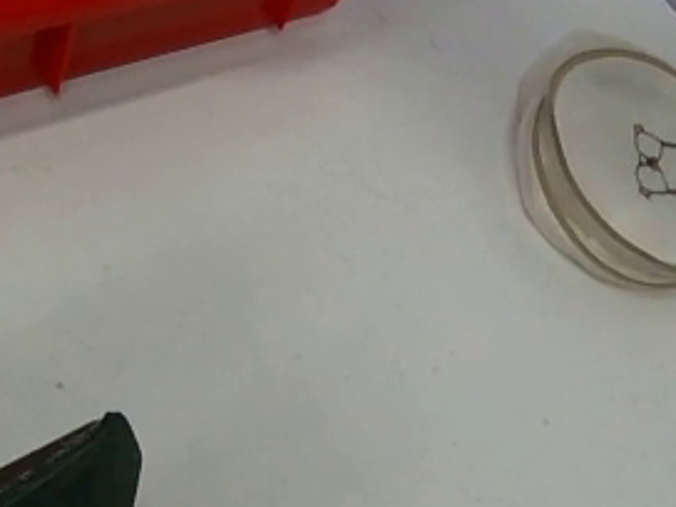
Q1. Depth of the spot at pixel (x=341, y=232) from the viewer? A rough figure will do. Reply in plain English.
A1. Relative to the camera, the spot at pixel (x=341, y=232) sits at a depth of 528 mm.

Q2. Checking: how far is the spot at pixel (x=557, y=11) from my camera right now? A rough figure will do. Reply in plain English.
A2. The depth at the spot at pixel (x=557, y=11) is 725 mm.

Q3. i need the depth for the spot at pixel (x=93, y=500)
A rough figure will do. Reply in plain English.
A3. From the viewpoint of this photo, the spot at pixel (x=93, y=500) is 136 mm away.

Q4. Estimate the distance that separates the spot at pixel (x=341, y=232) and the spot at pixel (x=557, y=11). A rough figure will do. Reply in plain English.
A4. Measured in 3D, the distance from the spot at pixel (x=341, y=232) to the spot at pixel (x=557, y=11) is 306 mm.

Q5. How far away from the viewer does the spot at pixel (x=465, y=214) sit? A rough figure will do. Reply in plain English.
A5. The spot at pixel (x=465, y=214) lies at roughly 572 mm from the camera.

